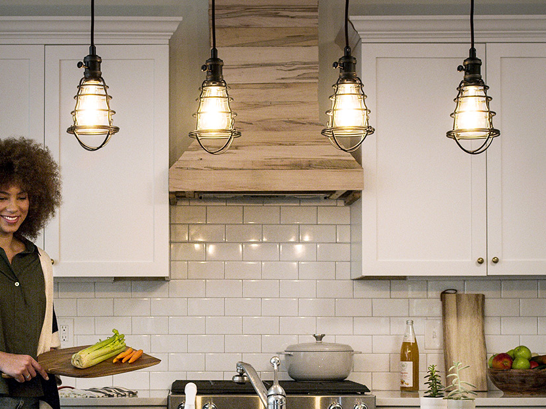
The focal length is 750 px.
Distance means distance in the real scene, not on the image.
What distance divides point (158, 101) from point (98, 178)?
473 millimetres

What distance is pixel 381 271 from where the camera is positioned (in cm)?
363

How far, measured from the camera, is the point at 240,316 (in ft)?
12.9

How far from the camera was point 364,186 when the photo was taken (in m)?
3.64

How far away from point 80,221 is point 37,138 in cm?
45

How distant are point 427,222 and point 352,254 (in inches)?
17.9

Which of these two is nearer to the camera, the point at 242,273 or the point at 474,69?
the point at 474,69

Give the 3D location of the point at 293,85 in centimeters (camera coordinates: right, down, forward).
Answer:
(10, -56, 354)

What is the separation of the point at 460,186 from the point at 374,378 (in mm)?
1099

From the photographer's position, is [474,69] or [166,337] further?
[166,337]

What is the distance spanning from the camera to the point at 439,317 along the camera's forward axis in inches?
157

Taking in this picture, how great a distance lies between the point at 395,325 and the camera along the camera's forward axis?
3964 mm

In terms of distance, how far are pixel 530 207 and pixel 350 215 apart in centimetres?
90

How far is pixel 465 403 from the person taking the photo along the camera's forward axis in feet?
6.59

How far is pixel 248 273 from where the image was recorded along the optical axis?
396cm

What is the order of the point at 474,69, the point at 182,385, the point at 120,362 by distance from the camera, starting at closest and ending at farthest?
the point at 474,69, the point at 120,362, the point at 182,385

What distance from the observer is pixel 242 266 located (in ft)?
13.0

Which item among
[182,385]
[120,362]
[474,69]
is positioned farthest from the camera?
[182,385]

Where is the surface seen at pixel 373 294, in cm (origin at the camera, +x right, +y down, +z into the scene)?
(53, 48, 397)

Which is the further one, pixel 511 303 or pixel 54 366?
pixel 511 303

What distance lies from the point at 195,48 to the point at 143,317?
146 centimetres

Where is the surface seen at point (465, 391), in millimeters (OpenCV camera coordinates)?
(533, 519, 2085)

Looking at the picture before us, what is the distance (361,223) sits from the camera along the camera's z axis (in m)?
3.65
